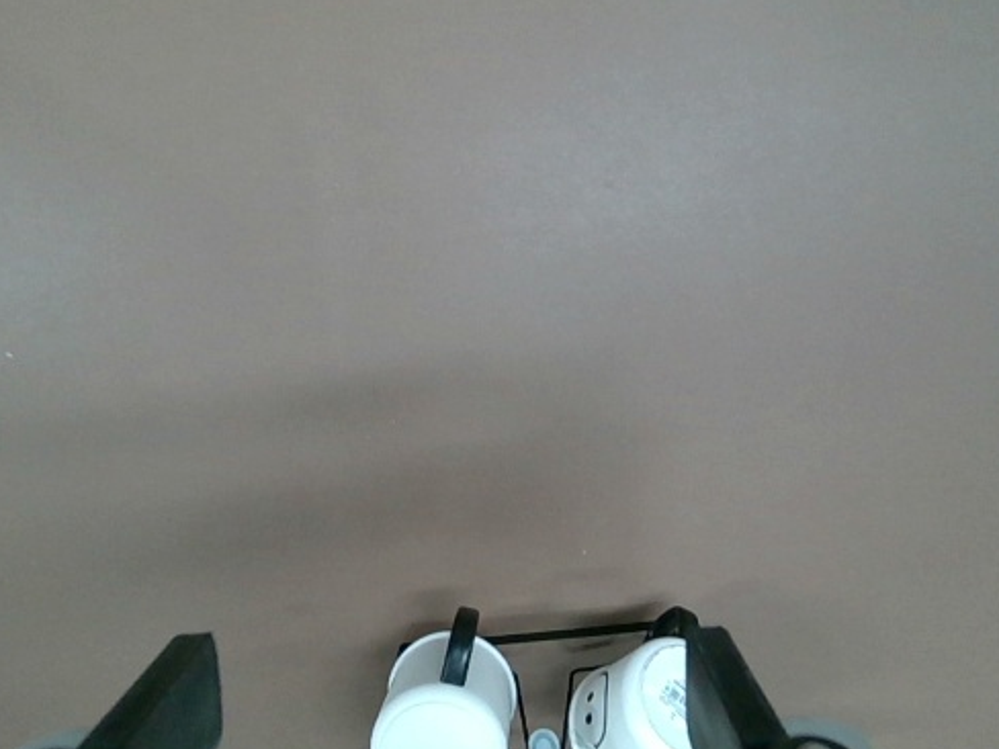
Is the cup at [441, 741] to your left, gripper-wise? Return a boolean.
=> True
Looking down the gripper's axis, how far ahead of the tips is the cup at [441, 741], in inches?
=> Around 12.1 inches
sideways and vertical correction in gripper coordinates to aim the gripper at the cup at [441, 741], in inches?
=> Left: 1.1 inches / down: 8.6 inches
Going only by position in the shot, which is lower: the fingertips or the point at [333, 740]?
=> The point at [333, 740]
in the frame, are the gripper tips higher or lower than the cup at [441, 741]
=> Higher
